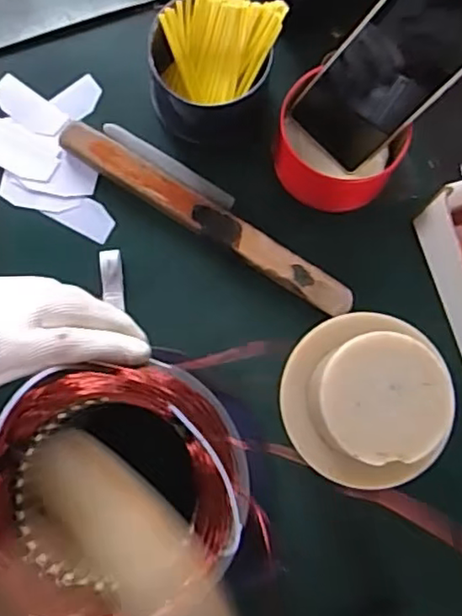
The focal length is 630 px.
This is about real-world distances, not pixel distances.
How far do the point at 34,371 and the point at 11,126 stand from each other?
0.30 metres

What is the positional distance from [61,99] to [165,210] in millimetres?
143

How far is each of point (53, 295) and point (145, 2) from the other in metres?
0.34

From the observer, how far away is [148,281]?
1.734ft

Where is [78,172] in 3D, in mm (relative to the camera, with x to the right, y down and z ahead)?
(-133, -118, 544)

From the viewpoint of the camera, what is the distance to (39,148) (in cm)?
54.6

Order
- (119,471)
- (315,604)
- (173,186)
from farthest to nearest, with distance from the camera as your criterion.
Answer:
(173,186), (315,604), (119,471)

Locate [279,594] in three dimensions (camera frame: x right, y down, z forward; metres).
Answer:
(0.037, 0.215, 0.471)

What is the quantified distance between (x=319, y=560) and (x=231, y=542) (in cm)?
16.2

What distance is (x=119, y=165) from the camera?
52.7 centimetres

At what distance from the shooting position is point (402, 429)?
36.4cm

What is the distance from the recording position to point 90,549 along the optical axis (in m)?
0.28

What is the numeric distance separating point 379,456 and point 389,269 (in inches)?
9.66

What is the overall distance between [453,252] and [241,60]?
225 millimetres

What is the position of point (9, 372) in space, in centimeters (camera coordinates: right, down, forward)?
(-12.0, 3.5, 33.9)

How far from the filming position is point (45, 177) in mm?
542

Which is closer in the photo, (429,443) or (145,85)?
(429,443)

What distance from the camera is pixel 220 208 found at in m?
0.52

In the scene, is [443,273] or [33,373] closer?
[33,373]

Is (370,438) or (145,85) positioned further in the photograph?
(145,85)

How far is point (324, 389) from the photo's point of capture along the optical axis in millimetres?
369

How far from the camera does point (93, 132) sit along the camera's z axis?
533 mm

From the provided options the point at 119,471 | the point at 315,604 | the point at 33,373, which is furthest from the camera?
the point at 315,604
